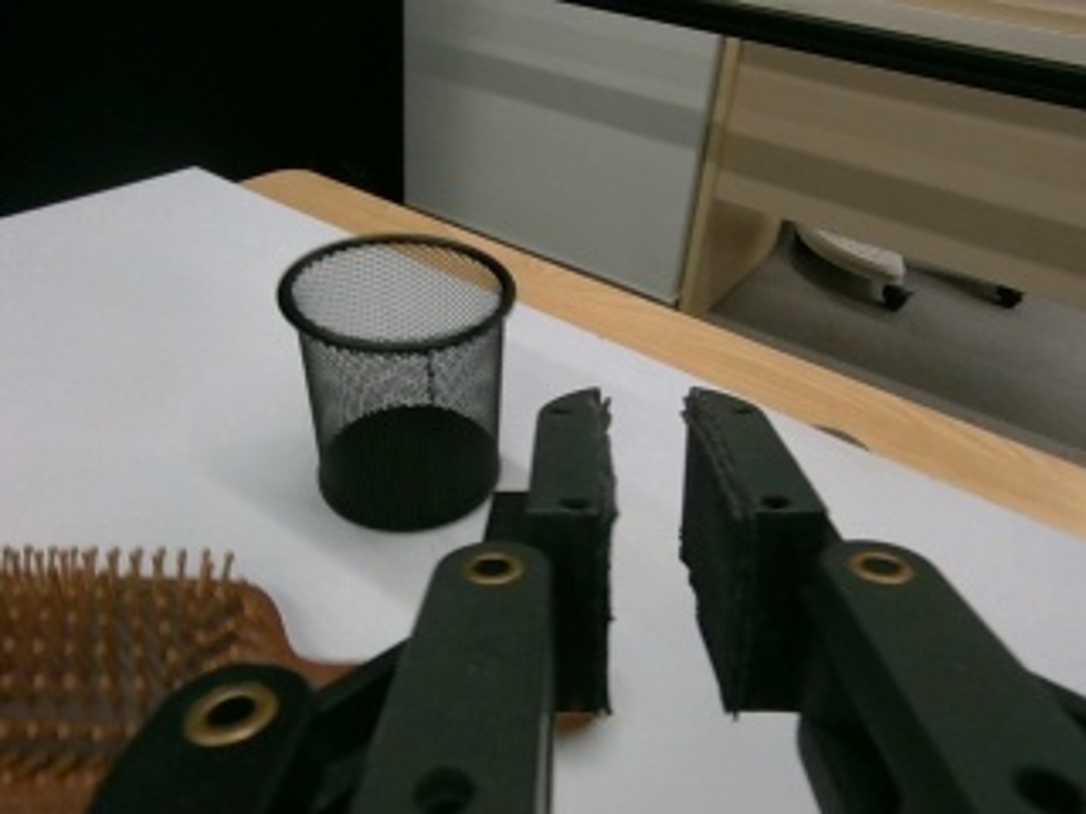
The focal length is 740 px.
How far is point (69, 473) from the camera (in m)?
0.33
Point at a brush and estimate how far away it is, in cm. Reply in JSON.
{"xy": [32, 642], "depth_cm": 22.7}
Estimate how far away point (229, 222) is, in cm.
54.1
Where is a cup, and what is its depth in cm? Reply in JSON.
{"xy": [395, 300], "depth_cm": 32.4}
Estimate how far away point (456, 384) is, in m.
0.28
